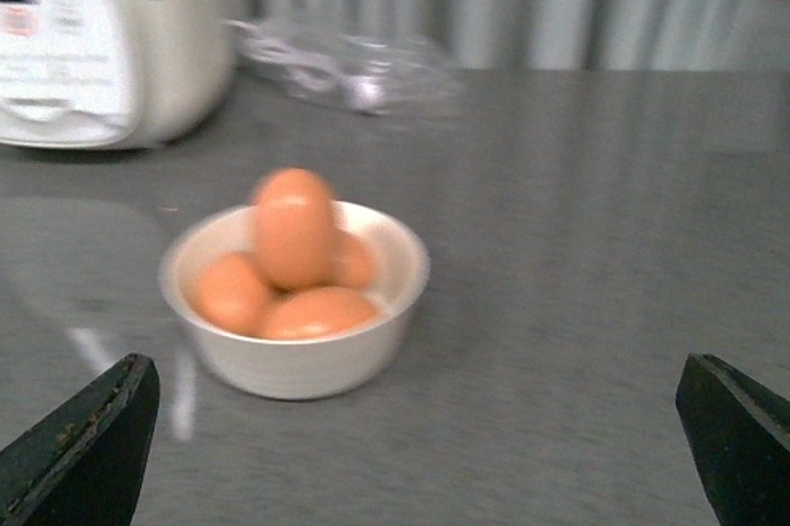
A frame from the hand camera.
State whether the gripper appears to the left or right of the bowl at pixel (243, 362) in the photo.
right
Hey, the place where the bowl at pixel (243, 362) is: how would the top egg at pixel (293, 226) have to move to get there, in the camera's left/right, up/down and forward/back? Measure in millimeters.
left 20 millimeters, then down 58 millimeters, then back 14 millimeters
